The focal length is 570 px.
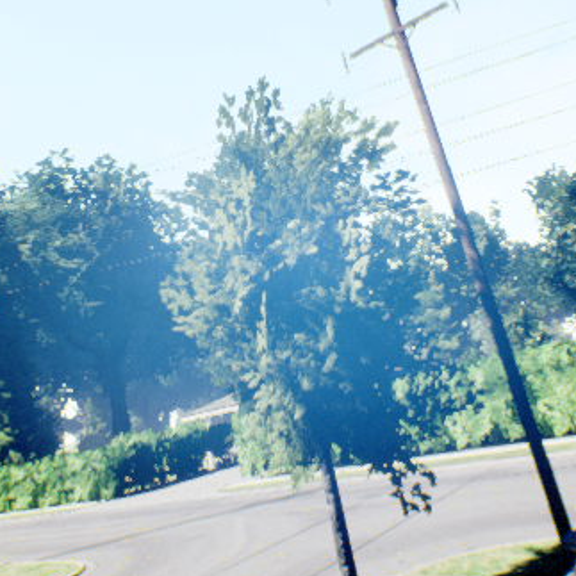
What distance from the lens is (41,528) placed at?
28.1 m

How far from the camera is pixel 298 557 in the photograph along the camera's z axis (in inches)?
506

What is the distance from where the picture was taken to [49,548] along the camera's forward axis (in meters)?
21.6

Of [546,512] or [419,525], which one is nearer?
[546,512]

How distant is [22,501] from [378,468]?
40424 millimetres

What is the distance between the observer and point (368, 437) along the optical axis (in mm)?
7797

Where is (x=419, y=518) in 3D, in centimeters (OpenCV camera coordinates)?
(296, 509, 1410)

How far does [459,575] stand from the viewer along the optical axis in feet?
30.9

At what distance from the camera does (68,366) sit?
75978 mm

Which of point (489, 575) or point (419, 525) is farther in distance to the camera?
point (419, 525)

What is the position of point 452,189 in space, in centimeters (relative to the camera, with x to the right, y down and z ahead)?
(279, -172, 972)

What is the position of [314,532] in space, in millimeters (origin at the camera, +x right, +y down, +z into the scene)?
(599, 5756, 14947)

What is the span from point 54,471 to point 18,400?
29.8m

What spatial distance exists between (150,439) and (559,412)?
2634 centimetres

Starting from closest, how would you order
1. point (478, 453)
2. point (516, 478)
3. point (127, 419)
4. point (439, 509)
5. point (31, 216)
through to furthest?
1. point (439, 509)
2. point (516, 478)
3. point (478, 453)
4. point (31, 216)
5. point (127, 419)

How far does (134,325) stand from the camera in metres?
60.6

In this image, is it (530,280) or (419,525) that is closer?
(419,525)

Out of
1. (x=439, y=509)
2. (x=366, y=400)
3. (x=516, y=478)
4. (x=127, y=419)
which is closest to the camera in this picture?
(x=366, y=400)

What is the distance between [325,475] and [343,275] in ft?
9.28

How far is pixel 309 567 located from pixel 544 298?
6662 centimetres

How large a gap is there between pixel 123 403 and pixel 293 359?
70.8 m

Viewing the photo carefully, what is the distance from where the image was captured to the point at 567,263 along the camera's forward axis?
215 feet

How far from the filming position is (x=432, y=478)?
7508 millimetres
